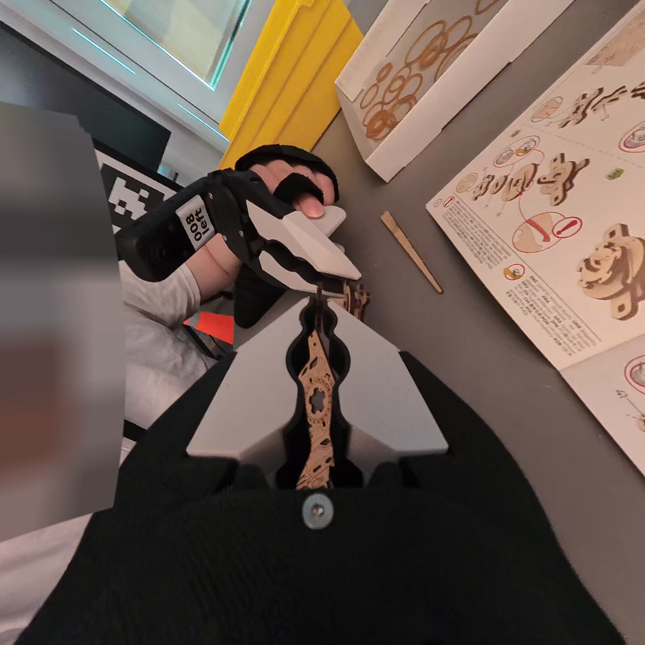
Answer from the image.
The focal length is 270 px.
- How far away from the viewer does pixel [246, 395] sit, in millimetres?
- Around 79 millimetres.
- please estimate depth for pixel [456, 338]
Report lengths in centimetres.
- Around 16.9 centimetres.
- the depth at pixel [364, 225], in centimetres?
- Around 26.9 centimetres.
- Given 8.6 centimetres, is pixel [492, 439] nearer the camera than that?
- Yes.
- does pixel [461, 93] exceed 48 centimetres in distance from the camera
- No.
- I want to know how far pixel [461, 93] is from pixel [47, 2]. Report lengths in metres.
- Around 2.927 metres.
